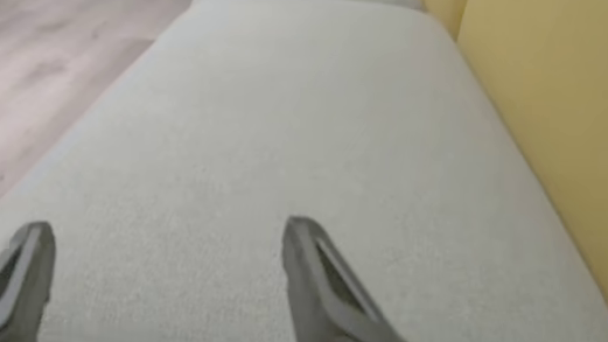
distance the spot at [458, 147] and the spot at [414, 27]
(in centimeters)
51.4 cm
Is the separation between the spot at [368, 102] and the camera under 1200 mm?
yes
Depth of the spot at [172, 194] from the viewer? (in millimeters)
513 mm
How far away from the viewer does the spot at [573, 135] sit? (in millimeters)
695 mm
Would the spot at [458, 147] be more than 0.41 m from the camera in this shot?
yes
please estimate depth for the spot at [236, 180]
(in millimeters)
545 mm
